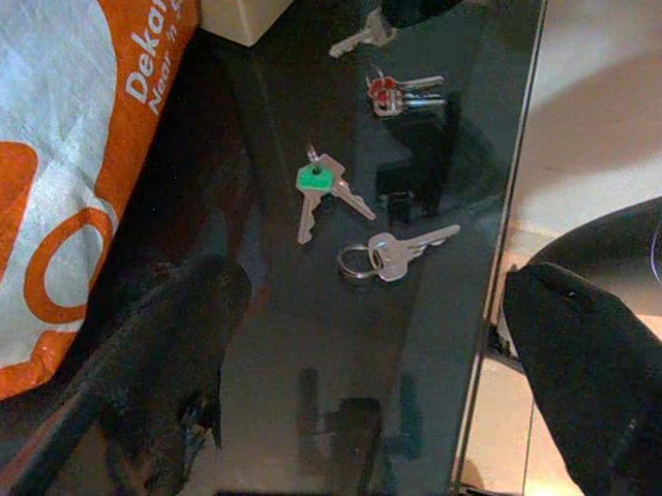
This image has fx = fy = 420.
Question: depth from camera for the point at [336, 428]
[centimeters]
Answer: 21

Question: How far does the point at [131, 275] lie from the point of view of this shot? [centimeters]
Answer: 24

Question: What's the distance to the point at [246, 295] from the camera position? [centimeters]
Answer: 10

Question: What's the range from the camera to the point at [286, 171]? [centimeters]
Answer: 26

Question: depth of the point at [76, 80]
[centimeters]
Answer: 18

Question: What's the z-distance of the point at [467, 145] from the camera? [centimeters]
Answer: 27

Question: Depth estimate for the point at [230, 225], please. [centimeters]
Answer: 25

